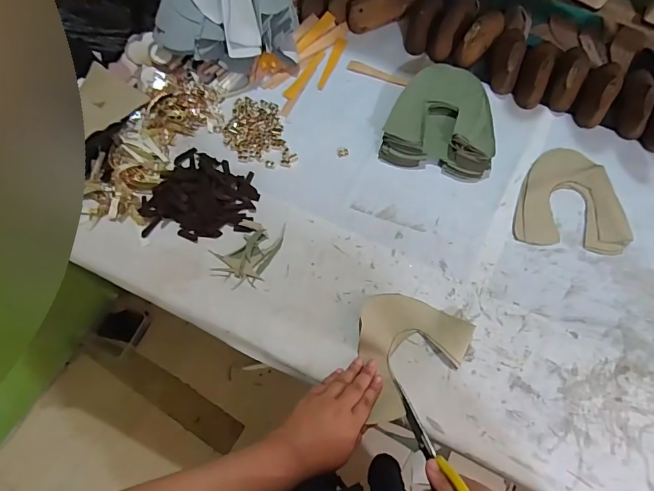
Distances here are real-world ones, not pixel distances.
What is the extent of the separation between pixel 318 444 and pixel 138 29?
74.9 cm

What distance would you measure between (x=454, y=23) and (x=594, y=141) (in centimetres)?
31.2

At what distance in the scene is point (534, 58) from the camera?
0.684 meters

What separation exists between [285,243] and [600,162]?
53.1 centimetres

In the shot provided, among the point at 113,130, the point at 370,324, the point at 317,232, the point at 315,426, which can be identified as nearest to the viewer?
the point at 315,426

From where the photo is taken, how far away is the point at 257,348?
1.871 feet

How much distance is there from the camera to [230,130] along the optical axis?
2.340 ft

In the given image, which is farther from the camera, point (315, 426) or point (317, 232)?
point (317, 232)

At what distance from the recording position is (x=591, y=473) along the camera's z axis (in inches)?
19.13

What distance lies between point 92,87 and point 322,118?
0.395 metres

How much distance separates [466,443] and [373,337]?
176 mm

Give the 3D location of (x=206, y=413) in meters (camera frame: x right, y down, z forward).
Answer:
(-0.370, 0.516, 1.270)

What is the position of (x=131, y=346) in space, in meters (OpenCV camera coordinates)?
(-0.616, 0.319, 1.328)

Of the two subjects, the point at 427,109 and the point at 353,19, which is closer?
the point at 427,109

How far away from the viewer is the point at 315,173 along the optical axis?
67.4cm

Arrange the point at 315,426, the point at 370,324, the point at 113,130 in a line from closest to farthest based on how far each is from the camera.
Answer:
1. the point at 315,426
2. the point at 370,324
3. the point at 113,130

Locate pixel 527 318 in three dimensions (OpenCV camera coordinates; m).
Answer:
(0.281, 0.102, 0.563)

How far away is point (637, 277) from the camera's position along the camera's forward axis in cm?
57.7

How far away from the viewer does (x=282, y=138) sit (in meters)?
0.702

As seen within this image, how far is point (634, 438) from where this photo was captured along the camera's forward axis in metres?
0.499

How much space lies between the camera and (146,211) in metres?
0.657

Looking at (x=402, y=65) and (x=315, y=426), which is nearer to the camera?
(x=315, y=426)

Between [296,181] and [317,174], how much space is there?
3.7 centimetres
